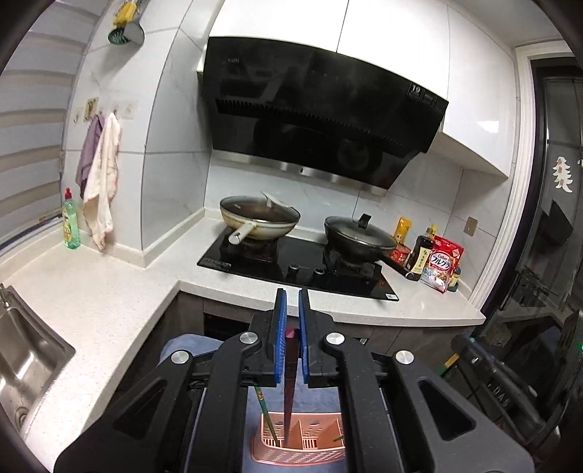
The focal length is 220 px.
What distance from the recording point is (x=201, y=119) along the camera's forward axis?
0.79 m

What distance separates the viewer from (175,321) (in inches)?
25.67

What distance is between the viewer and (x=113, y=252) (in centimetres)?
58.4

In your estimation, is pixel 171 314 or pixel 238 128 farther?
pixel 238 128

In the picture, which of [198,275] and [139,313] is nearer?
[139,313]

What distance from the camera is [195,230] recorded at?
96.0 centimetres

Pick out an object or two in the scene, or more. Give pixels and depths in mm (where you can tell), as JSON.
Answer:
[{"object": "white counter", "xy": [109, 298], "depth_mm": 433}, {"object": "pink slotted utensil basket", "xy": [298, 453]}, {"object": "green chopstick", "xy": [265, 413]}, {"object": "dark red chopstick", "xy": [289, 393]}, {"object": "steel sink", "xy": [22, 360]}, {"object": "black hob", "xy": [298, 265]}]

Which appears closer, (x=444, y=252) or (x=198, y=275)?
(x=198, y=275)

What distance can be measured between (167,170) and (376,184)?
91.7 centimetres

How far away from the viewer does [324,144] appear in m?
0.91

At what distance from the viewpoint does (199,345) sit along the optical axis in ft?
1.58

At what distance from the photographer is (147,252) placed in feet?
2.02

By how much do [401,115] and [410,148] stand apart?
144mm

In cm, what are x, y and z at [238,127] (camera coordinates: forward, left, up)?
(87.3, 23.4, 47.2)

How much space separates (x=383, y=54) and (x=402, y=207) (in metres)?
0.83

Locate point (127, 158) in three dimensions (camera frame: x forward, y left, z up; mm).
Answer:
(494, 480, 227)

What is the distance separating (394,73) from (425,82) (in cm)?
15.2

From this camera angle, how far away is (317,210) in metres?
1.16
